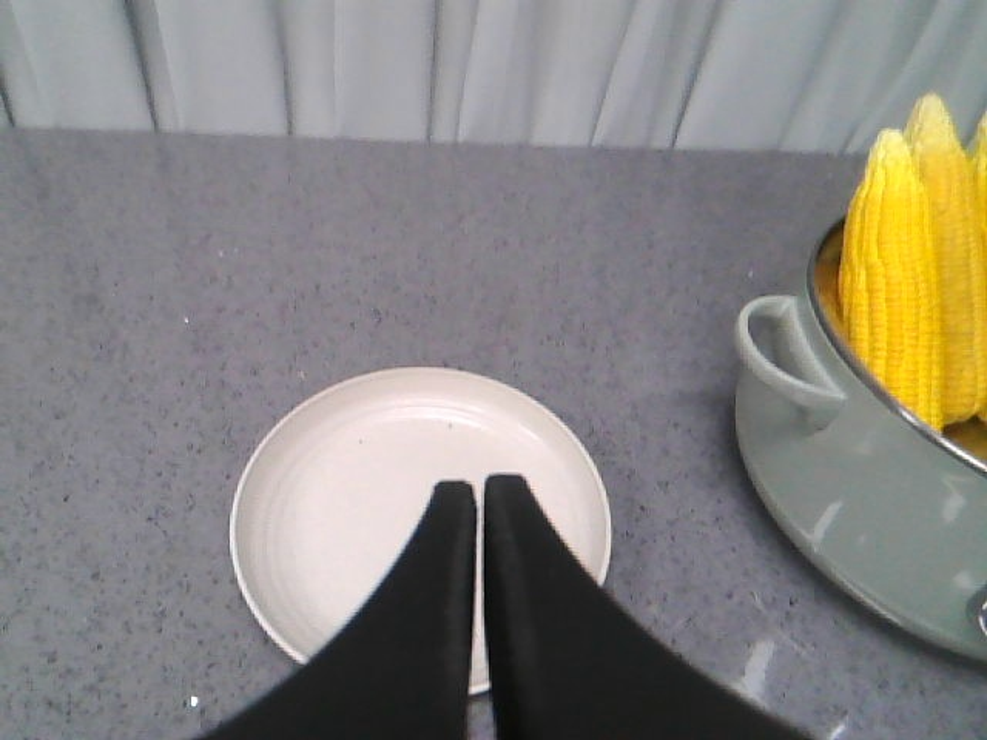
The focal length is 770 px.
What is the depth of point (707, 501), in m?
0.449
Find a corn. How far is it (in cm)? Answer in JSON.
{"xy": [889, 270], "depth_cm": 38.1}
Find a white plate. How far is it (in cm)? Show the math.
Location: (333, 489)
Edge pixels: (231, 546), (584, 451)
Apparent size = √((584 - 231)² + (546 - 451)²) = 366 px
Real size ≈ 19.3 cm
Depth = focal length × real size / apparent size = 770 × 19.3 / 366 = 40.6 cm
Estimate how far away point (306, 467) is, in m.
0.424
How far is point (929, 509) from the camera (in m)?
0.331
